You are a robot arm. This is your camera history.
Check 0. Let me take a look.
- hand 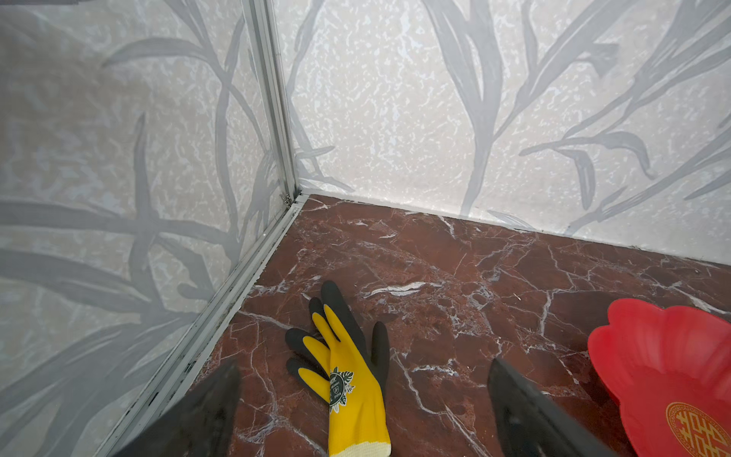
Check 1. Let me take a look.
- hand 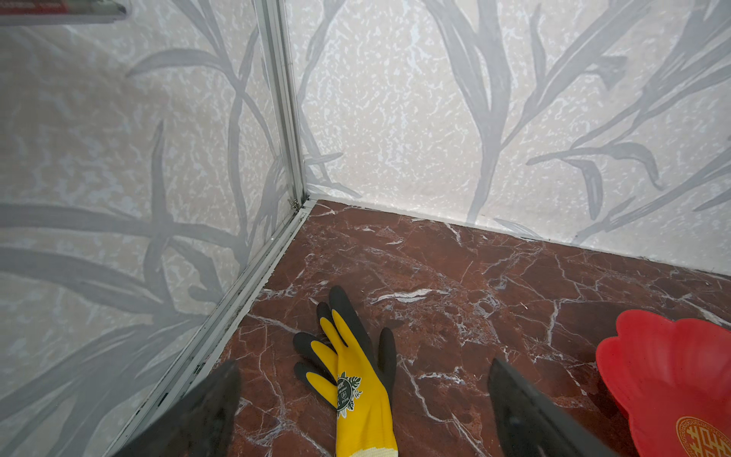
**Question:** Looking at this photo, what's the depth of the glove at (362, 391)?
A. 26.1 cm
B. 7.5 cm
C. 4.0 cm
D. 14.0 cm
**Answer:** A

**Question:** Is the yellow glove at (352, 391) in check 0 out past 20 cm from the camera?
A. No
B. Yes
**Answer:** B

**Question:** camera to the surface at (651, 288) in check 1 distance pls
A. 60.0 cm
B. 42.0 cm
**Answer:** B

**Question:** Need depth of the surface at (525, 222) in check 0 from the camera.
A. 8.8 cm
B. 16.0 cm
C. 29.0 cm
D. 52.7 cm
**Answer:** D

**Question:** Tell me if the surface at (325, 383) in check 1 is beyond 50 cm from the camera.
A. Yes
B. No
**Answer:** B

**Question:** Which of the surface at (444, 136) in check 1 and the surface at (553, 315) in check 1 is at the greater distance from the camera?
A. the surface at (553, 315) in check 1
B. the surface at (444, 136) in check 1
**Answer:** B

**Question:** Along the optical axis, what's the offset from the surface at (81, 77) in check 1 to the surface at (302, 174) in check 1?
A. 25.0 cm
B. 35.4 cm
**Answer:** B

